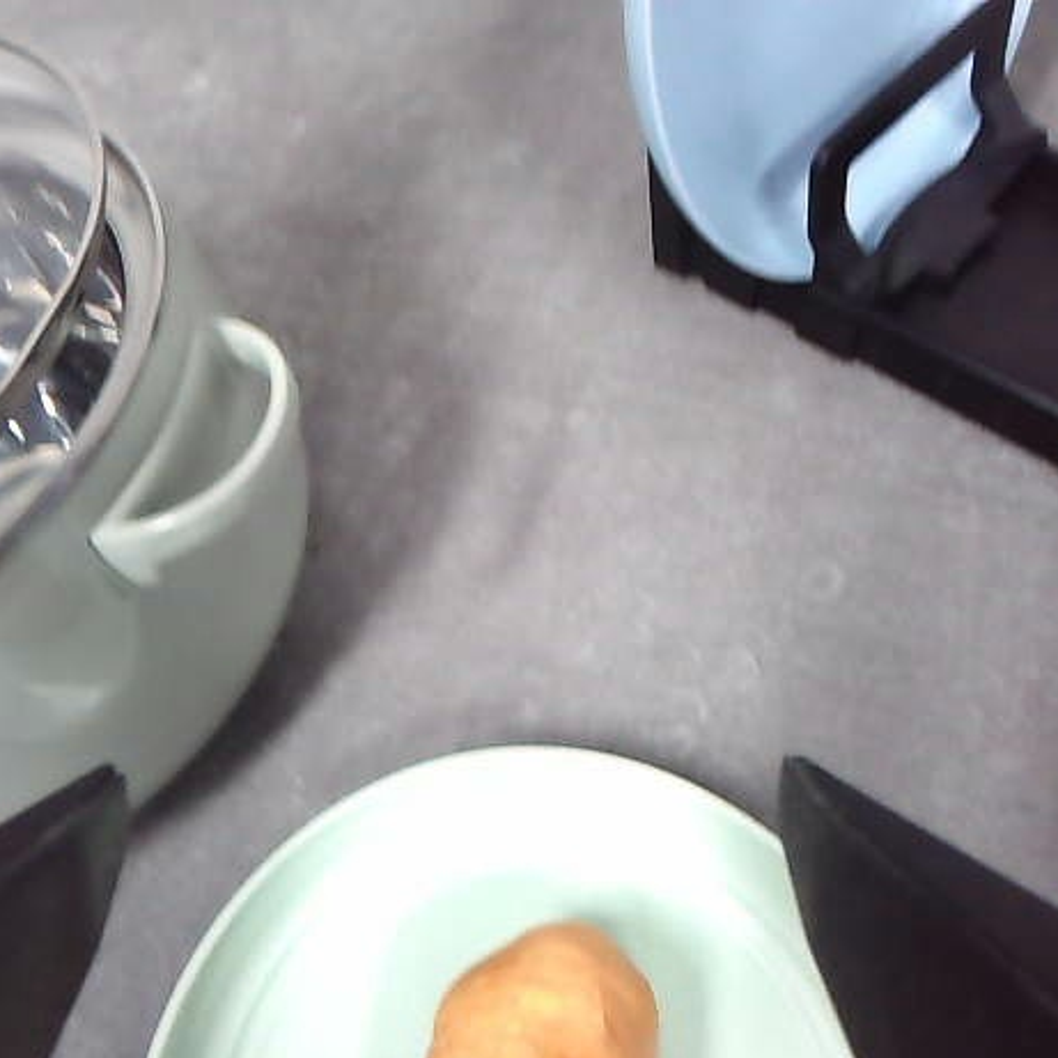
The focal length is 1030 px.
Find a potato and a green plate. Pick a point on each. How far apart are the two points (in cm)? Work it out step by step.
Potato: at (549, 1020), depth ≈ 23.4 cm
Green plate: at (308, 992), depth ≈ 29.7 cm
Gap across the image ≈ 6.6 cm
Depth gap = 29.7 - 23.4 = 6.3 cm
Total distance = sqrt(gap across the image^2 + depth gap^2) = sqrt(6.6^2 + 6.3^2) = 9.1 cm
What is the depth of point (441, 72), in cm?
52.4
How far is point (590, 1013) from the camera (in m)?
0.23
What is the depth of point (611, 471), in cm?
37.7
